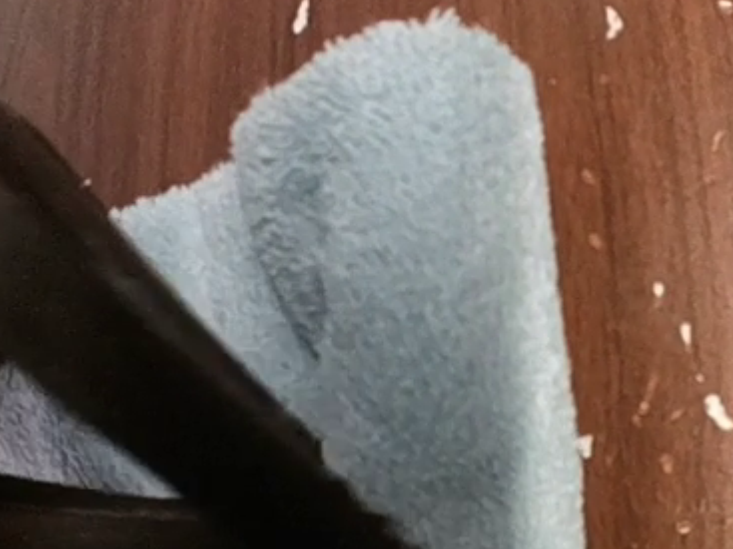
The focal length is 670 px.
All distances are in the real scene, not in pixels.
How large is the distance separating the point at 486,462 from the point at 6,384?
11.8 centimetres

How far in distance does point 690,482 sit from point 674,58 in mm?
69

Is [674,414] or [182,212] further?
[182,212]

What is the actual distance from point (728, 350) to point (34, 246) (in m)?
0.090

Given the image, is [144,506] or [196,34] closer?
[144,506]

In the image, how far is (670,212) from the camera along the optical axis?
97 mm

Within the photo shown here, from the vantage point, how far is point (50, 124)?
0.558ft

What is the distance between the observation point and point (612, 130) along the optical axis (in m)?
0.103

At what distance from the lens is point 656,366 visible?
0.305ft

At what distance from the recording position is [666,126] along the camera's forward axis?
9.9cm

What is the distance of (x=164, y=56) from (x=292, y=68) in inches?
1.58

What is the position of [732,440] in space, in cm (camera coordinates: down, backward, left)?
(2.4, -8.6, -5.3)

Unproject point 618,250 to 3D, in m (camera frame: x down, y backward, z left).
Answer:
(-0.004, -0.099, -0.039)

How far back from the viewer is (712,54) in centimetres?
9.8

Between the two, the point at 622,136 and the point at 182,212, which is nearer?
the point at 622,136

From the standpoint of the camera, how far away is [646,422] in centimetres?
9.2

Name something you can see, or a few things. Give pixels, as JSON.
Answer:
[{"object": "light blue towel", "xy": [428, 258]}]

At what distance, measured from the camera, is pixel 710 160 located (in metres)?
0.095
